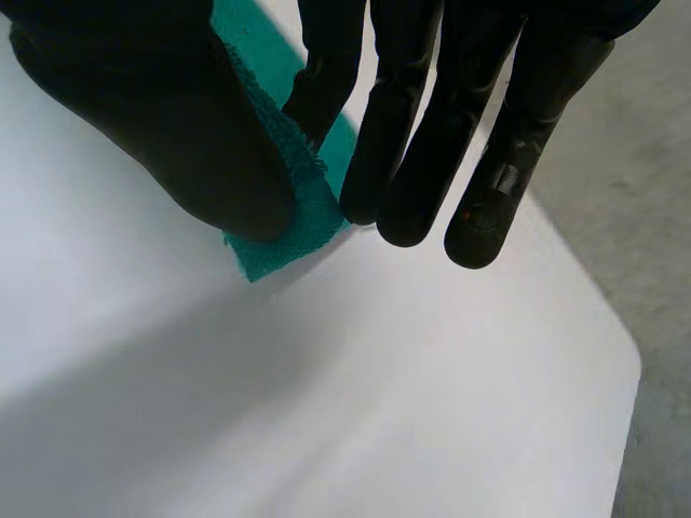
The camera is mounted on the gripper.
Q: How far back from the lens is the spot at pixel x=280, y=414? Roughly is fine.
A: ~260 millimeters
Q: Report the depth value at the spot at pixel x=456, y=292. Roughly is fine.
A: ~415 millimeters
Q: Please estimate how far the spot at pixel x=239, y=416 lies from the spot at pixel x=436, y=397. Roughly is fine.
A: ~164 millimeters
Q: What is the true 3D distance from the spot at pixel x=280, y=414 to the spot at pixel x=406, y=330? Roughly is fine.
A: ~135 millimeters
Q: the depth at the spot at pixel x=149, y=481? Roughly is fine.
A: ~210 millimeters
Q: What's the additional depth of the spot at pixel x=406, y=330 compared with the spot at pixel x=37, y=325? Roughly is fine.
A: ~142 millimeters
Q: Quick sanity check: the spot at pixel x=239, y=416 more than 500 millimeters out from the camera? Return a boolean.
A: false
